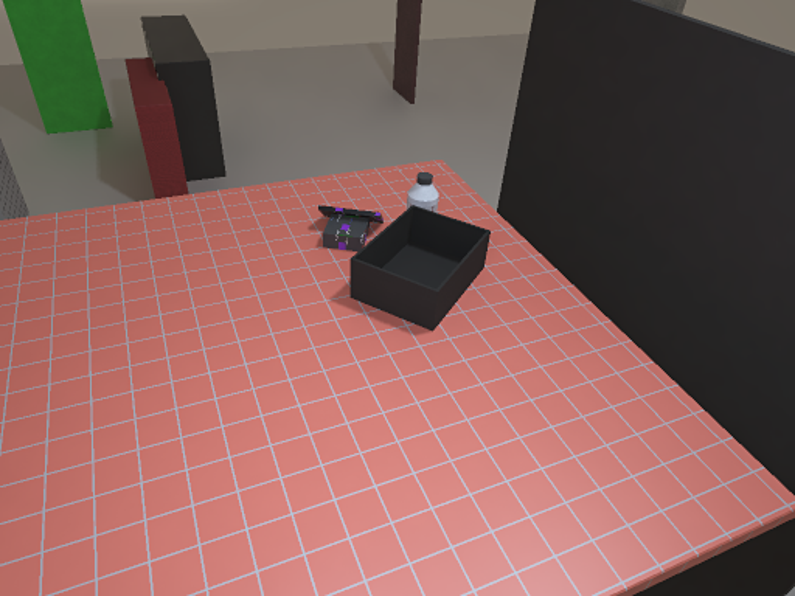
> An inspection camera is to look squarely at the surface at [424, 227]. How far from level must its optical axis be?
About 0 deg
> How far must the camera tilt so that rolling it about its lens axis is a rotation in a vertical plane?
About 38 deg
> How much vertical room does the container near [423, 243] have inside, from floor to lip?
About 3.0 inches
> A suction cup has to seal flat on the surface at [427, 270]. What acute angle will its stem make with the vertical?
About 0 deg
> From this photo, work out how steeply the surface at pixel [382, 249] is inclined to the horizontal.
About 90 deg
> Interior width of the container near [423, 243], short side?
About 5.8 inches
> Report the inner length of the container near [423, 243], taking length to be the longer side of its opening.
About 7.9 inches
